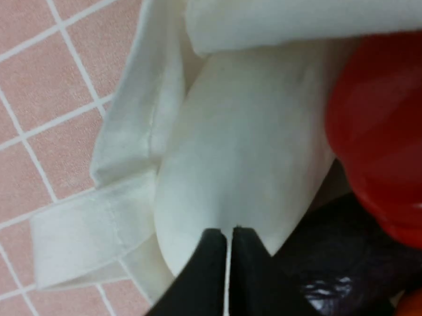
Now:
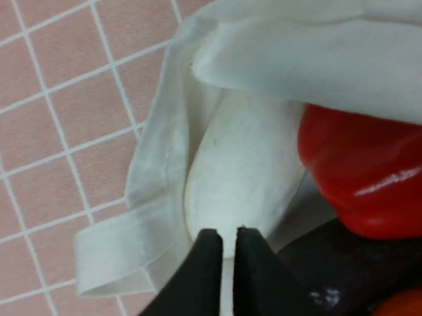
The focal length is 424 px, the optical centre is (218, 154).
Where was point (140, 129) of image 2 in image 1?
[105, 105]
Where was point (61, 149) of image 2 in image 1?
[16, 133]
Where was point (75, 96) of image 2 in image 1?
[21, 69]
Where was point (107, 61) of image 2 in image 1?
[53, 22]
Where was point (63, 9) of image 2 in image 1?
out of view
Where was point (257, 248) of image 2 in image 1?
on the gripper
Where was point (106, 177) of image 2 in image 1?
[72, 163]
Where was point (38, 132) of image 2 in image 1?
out of view
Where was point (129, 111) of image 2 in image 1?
[89, 83]
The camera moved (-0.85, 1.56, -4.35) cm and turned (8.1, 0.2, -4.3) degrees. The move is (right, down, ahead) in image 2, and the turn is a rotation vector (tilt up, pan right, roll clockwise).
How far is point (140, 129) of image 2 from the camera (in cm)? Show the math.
Same point in image 1: (105, 105)
Lens distortion: small
Without the rotation = (105, 105) rotated by (-8.1, -0.2, 4.3) degrees = (106, 157)
Shift in x = 106 - 140 = -34 px
Pixels from centre = 106 - 218 = -112 px
Depth = (focal length · move right - pixels from centre · move ahead) / shift = (424 · (-0.85) - (-112) · (-4.35)) / (-34) = (-360.4 - 487.2) / (-34) = -847.6 / (-34) = 24.9 cm
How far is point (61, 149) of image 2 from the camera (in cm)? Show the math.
Same point in image 1: (16, 133)
Lens distortion: small
Without the rotation = (16, 133) rotated by (-8.1, -0.2, 4.3) degrees = (14, 178)
Shift in x = 14 - 61 = -47 px
Pixels from centre = 14 - 218 = -204 px
Depth = (focal length · move right - pixels from centre · move ahead) / shift = (424 · (-0.85) - (-204) · (-4.35)) / (-47) = (-360.4 - 887.4) / (-47) = -1247.8 / (-47) = 26.5 cm
